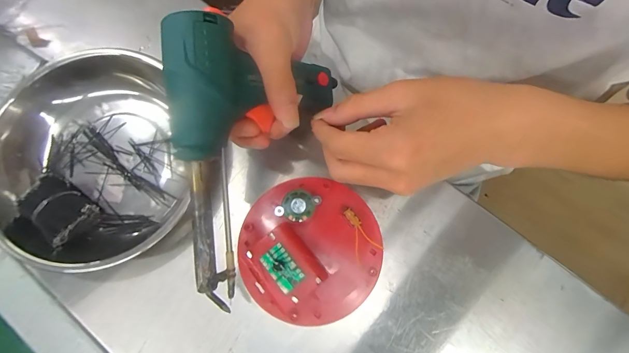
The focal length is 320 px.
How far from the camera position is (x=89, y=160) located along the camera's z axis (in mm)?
299

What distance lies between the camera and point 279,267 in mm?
255

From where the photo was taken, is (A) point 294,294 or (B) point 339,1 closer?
(A) point 294,294

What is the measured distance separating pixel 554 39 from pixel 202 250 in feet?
0.913

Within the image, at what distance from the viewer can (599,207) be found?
119.3cm

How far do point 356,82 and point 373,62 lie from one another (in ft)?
0.091

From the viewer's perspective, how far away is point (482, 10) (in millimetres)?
236

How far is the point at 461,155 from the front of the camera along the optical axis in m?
0.197

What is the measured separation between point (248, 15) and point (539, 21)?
0.199 m

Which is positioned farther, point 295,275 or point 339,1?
point 339,1

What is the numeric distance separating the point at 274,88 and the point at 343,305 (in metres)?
0.184

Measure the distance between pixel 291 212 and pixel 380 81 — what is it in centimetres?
18.9

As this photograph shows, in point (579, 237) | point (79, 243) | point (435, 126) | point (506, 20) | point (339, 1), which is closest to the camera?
point (435, 126)

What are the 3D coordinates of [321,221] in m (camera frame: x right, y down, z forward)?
(0.006, 0.040, 0.281)

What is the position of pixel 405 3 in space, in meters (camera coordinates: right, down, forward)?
(0.079, -0.151, 0.275)

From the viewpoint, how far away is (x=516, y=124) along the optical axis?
20.0 cm

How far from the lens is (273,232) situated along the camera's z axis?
0.863 ft

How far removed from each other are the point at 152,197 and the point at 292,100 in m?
0.166

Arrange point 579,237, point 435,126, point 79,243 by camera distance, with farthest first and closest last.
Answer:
point 579,237 → point 79,243 → point 435,126

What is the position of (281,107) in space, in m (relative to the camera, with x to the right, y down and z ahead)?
(-0.023, -0.049, 0.223)

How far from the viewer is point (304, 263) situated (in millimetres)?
258

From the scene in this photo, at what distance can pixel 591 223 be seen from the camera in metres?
1.175

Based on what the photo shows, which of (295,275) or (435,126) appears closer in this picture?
(435,126)
